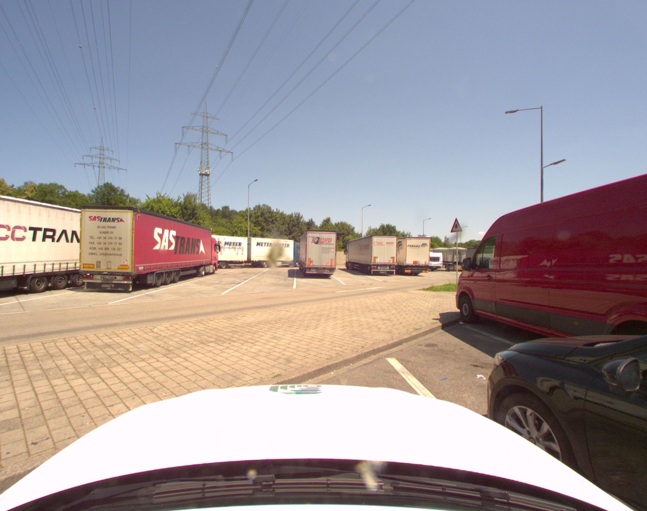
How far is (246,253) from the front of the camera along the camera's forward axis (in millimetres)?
42518

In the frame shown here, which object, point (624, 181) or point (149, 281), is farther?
point (149, 281)

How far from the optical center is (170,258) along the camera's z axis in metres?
18.5

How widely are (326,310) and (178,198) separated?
41.0 meters

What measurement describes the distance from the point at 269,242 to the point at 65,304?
111 ft

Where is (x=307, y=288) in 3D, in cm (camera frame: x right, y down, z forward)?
(-106, 195, 1925)

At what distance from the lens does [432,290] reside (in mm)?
15265

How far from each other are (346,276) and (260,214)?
2927 cm

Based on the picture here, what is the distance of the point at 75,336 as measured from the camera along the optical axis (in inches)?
215

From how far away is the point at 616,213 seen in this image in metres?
4.50

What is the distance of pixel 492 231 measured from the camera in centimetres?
743

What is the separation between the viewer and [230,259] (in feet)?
130

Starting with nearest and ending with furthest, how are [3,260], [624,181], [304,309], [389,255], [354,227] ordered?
[624,181] → [304,309] → [3,260] → [389,255] → [354,227]

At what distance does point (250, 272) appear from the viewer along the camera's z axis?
1294 inches

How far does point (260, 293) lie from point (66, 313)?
798cm

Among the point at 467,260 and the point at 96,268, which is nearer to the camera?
the point at 467,260

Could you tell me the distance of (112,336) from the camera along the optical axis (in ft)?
18.3

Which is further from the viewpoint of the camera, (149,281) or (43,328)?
(149,281)

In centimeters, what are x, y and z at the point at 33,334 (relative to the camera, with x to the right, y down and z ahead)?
(-618, 166, 624)

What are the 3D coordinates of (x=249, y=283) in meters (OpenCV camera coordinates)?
(-5.04, 1.83, 21.15)

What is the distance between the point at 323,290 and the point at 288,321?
33.0ft

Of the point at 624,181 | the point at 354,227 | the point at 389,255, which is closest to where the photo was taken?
the point at 624,181

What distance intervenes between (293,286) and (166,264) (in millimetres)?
7605
